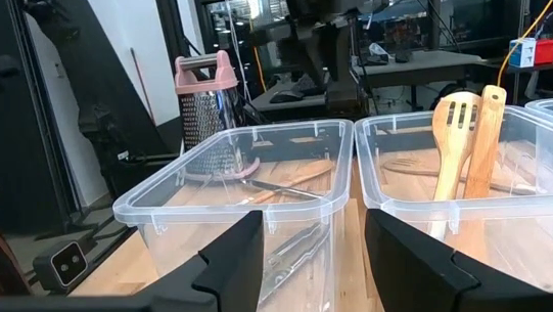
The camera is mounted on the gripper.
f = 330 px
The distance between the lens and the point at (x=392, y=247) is 8.3 cm.
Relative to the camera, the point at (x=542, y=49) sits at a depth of 230.5 cm.
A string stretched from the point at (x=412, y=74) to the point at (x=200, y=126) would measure 80.7 cm.
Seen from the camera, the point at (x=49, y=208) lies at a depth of 278.8 cm.
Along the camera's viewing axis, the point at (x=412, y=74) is 115.1 cm out.
